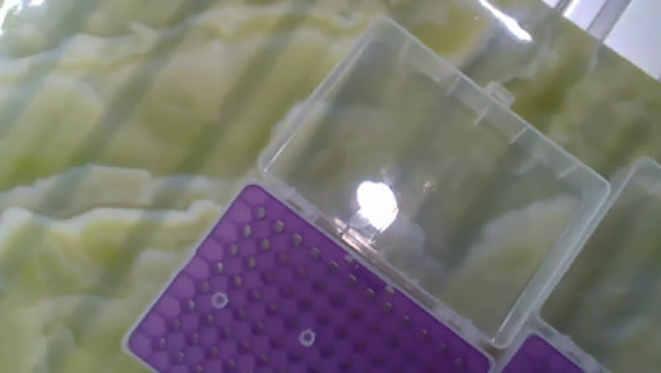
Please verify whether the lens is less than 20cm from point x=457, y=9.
No

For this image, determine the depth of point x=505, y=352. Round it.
28cm

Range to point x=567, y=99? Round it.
32cm

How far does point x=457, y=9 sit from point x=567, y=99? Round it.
6cm

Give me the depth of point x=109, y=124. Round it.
34cm

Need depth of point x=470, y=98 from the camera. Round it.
33cm

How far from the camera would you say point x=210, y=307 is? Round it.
29cm

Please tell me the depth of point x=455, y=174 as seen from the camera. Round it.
32cm

